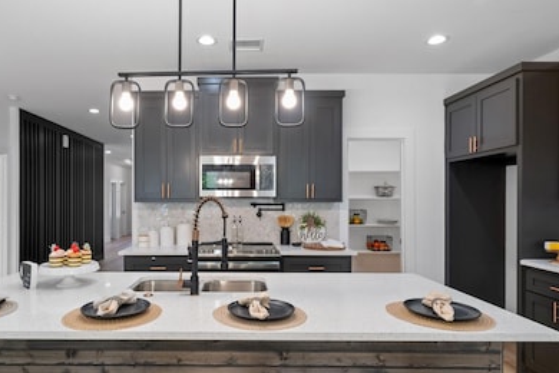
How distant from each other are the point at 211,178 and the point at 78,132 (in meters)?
4.57

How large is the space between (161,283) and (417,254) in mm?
2989

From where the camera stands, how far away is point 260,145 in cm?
405

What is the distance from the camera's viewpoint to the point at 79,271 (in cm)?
195

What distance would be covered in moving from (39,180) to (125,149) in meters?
4.20

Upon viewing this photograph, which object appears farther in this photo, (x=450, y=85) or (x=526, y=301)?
(x=450, y=85)

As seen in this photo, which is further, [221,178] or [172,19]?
[221,178]

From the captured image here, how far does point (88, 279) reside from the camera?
7.29ft

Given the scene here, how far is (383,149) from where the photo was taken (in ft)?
18.0

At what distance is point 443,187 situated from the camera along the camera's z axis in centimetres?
438

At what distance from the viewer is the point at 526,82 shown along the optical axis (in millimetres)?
3260

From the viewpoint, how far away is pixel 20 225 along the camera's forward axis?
509 centimetres

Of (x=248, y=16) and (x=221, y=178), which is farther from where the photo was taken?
(x=221, y=178)

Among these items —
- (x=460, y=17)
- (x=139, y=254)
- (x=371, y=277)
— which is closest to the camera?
(x=371, y=277)

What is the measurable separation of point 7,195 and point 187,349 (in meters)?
4.70

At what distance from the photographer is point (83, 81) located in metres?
4.16

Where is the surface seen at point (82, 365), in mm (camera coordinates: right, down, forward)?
(-837, 757, 1573)

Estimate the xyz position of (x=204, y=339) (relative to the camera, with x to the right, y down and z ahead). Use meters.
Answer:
(-0.28, 0.55, 1.39)

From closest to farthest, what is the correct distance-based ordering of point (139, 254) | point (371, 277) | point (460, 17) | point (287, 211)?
point (371, 277)
point (460, 17)
point (139, 254)
point (287, 211)

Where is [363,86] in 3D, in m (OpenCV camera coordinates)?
(0.86, -1.05, 4.38)

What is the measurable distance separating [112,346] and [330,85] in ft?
11.5

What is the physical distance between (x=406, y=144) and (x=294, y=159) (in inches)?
48.3

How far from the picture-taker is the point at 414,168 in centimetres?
436
